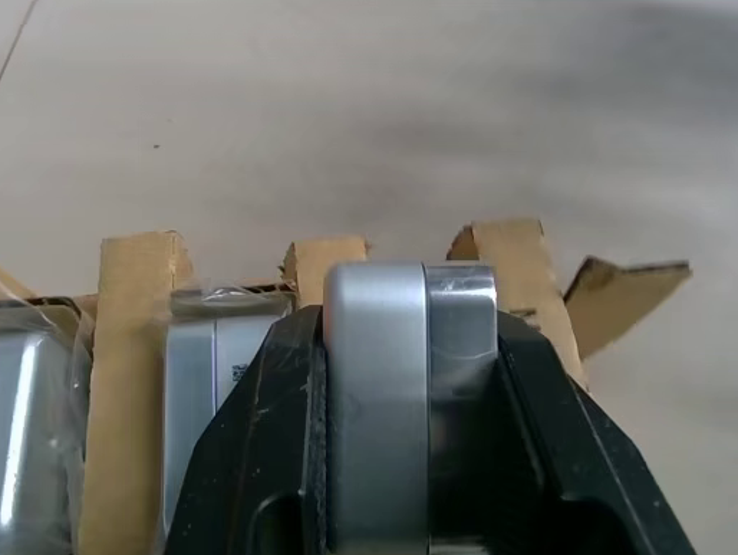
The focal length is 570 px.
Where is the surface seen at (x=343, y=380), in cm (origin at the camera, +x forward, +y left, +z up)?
(7.2, 0.3, -1.3)

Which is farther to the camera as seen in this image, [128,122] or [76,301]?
[128,122]

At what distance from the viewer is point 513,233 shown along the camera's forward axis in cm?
13.9

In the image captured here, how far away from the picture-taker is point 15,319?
0.119 metres

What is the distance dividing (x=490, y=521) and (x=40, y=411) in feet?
0.290

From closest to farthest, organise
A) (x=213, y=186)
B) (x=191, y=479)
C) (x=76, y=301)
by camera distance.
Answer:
(x=191, y=479) → (x=76, y=301) → (x=213, y=186)

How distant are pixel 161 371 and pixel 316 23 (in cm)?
16.9

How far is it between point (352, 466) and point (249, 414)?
0.016 meters

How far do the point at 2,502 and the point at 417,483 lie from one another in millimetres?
80

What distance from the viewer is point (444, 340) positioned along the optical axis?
0.242 ft

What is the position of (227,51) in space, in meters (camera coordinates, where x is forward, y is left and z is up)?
(0.218, 0.055, 0.088)

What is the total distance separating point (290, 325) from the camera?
81 mm

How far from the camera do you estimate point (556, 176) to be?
20.5cm

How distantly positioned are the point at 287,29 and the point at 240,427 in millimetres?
201

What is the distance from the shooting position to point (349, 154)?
0.657 ft

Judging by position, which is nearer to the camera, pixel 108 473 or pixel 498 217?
pixel 108 473

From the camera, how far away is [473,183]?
199 millimetres

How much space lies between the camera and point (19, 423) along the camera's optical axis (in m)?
0.106

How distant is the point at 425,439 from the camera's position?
0.072m

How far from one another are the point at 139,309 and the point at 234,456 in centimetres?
7.2

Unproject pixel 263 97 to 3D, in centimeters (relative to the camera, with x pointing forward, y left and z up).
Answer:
(20.9, 3.9, 6.7)

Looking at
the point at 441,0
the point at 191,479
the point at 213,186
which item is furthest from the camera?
the point at 441,0

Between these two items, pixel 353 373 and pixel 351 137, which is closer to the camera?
pixel 353 373
